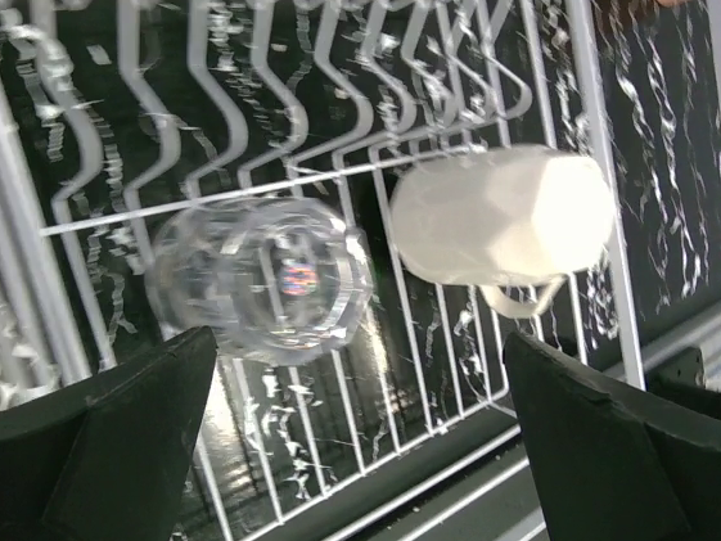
Which lies at the greater depth: the point at (233, 157) or the mug located at (501, 215)?
[1] the mug located at (501, 215)
[2] the point at (233, 157)
=> 2
how far is it the point at (516, 165) to the mug located at (501, 215)
[1] 5.4 centimeters
[2] 2.6 centimeters
=> 2
What depth does the camera see the point at (585, 175) at?
[1] 25.1 centimeters
[2] 105.4 centimeters
[3] 215.9 centimeters
[4] 51.4 centimeters
=> 1
Quick one: depth of the point at (208, 289)?
[1] 40.4 centimeters
[2] 19.2 centimeters
=> 2
distance from camera to the point at (516, 165)?
[1] 25.0 centimeters
[2] 51.7 centimeters
=> 1
Work out whether the point at (314, 216) or the point at (472, 316) is the more distant one.
[1] the point at (472, 316)
[2] the point at (314, 216)
=> 1
Tell me the distance between the point at (314, 216) and the point at (233, 157).
[1] 20.3 centimeters
[2] 12.1 centimeters
[3] 57.2 centimeters
[4] 34.1 centimeters
=> 2
